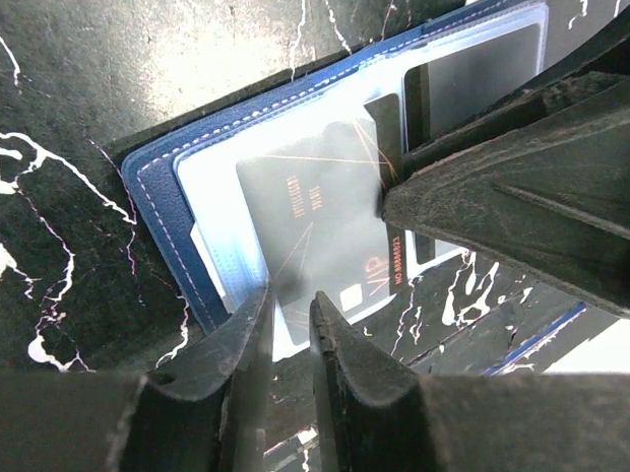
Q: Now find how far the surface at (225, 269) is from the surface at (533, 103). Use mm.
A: 105 mm
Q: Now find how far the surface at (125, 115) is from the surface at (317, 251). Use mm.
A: 74 mm
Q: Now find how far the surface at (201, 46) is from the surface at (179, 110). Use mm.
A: 17 mm
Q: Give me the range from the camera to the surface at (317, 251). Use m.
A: 0.151 m
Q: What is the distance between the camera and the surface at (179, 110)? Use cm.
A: 11.4 cm
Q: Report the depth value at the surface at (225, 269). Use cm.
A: 13.6 cm
